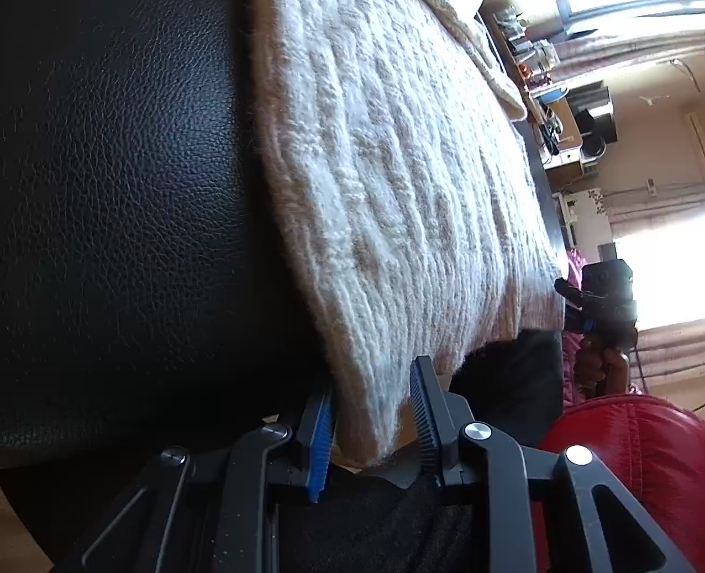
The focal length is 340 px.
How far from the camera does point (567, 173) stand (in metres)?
2.422

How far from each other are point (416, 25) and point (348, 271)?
0.202 meters

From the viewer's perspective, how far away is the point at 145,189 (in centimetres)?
6.7

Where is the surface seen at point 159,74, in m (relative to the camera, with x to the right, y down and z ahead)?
(-0.055, -0.058, 0.069)

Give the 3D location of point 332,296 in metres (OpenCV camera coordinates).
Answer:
(-0.006, 0.003, 0.098)

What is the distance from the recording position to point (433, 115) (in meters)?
0.167

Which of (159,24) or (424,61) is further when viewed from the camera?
(424,61)

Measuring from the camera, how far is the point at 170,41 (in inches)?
2.78

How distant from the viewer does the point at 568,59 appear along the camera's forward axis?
130.7cm

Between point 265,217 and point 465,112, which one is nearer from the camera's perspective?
point 265,217

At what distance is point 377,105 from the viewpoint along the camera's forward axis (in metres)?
0.128

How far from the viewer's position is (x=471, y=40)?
11.07 inches

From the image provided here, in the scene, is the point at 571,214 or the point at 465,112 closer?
the point at 465,112

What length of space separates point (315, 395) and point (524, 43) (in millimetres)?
1807

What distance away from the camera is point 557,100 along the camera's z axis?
177.4cm

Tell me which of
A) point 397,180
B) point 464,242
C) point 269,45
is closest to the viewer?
point 269,45

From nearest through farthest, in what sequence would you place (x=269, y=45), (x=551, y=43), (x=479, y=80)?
(x=269, y=45) → (x=479, y=80) → (x=551, y=43)

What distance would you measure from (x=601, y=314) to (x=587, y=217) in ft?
9.964

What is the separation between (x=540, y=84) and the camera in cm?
124.3

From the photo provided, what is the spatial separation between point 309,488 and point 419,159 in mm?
137

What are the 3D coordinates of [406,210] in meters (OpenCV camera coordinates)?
(0.021, -0.030, 0.132)

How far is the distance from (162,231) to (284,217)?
1.35 inches

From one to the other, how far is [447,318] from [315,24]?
143 mm
